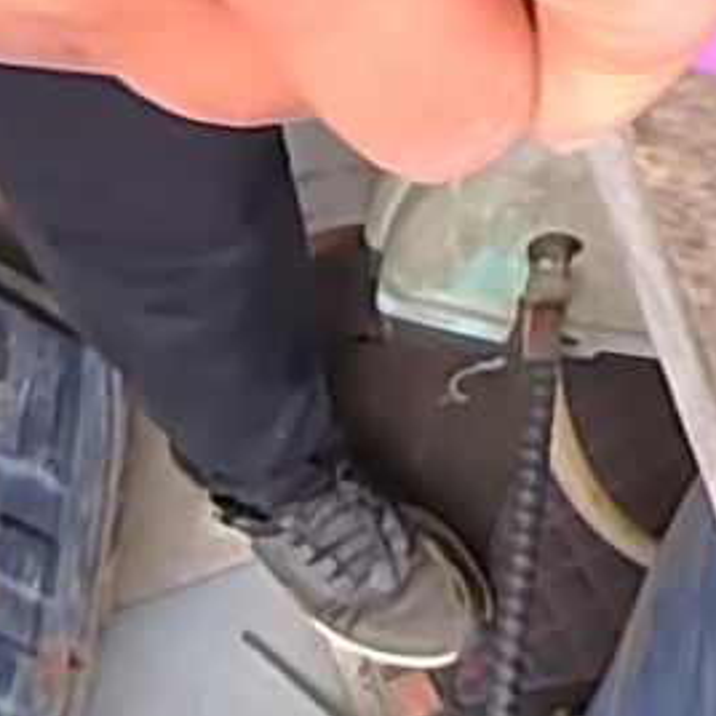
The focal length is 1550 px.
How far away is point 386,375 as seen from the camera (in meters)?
1.226

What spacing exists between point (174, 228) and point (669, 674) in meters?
0.406

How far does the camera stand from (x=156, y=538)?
120.3 centimetres

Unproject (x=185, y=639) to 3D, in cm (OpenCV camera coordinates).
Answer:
(-12.9, 21.2, 116.0)

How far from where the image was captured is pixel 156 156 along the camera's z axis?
2.330ft

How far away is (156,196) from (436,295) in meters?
0.390

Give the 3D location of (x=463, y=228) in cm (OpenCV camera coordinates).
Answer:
(6.9, -8.3, 101.7)

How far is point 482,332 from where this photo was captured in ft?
3.631

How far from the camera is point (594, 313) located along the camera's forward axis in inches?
41.08

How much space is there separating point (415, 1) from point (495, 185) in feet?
2.670

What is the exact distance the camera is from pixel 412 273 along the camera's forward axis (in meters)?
1.075

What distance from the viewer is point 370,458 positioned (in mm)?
1160

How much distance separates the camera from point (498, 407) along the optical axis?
1.243m

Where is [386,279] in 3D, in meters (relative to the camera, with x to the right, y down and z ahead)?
(0.020, -0.054, 1.095)

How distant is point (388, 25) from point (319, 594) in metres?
0.969

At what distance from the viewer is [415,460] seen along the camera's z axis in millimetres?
1190
